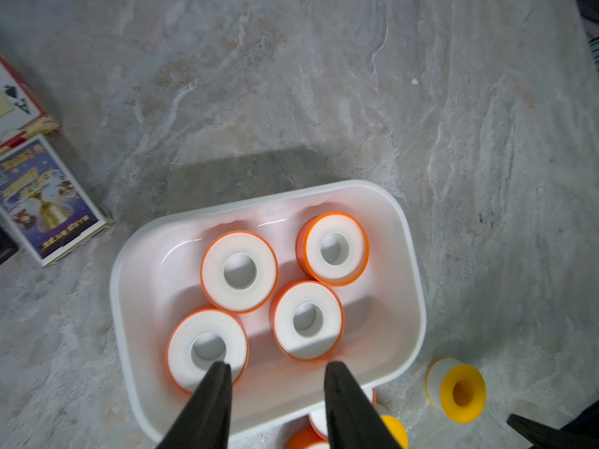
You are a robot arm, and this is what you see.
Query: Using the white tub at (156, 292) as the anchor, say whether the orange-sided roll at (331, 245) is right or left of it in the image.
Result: right
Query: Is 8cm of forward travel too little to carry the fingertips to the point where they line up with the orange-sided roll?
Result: yes
